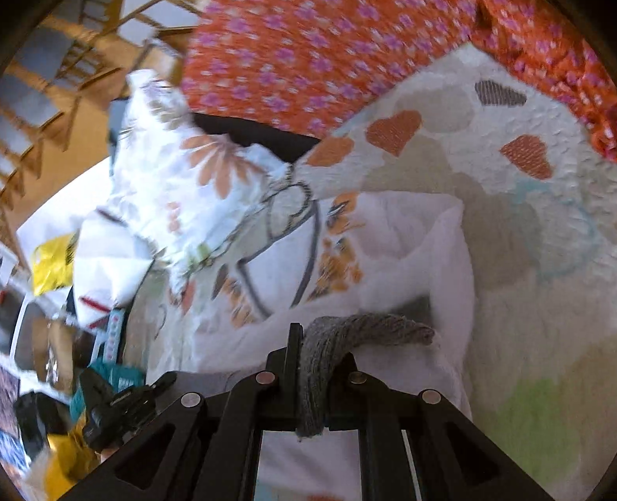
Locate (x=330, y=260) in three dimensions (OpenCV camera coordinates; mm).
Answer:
(24, 10, 258)

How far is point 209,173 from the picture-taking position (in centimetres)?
39.1

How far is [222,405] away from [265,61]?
1.467 ft

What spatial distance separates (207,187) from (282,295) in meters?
0.255

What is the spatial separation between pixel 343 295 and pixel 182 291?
0.478m

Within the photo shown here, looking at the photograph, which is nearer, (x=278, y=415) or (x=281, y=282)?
(x=278, y=415)

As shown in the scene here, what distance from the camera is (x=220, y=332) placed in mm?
371

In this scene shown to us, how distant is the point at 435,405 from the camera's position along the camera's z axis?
0.182 feet

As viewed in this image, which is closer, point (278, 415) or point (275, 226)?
point (278, 415)

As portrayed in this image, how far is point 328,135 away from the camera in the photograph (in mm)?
442

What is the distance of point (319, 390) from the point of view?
0.073 meters

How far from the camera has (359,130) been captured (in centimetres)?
33.8

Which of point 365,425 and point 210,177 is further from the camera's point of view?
point 210,177

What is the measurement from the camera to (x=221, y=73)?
0.318m

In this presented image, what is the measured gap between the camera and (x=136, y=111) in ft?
1.059

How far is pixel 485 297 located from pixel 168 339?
644 mm

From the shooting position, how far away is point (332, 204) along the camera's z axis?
0.292 meters

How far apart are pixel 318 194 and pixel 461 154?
196 millimetres

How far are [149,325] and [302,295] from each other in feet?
2.238

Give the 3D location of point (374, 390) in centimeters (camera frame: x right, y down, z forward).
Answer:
(2.2, 4.5, 6.7)

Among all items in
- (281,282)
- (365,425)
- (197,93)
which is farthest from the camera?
(197,93)

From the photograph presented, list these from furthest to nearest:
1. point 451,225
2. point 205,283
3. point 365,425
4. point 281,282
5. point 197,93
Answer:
1. point 205,283
2. point 197,93
3. point 281,282
4. point 451,225
5. point 365,425

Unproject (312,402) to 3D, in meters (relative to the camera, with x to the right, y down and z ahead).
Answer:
(0.001, 0.050, 0.069)
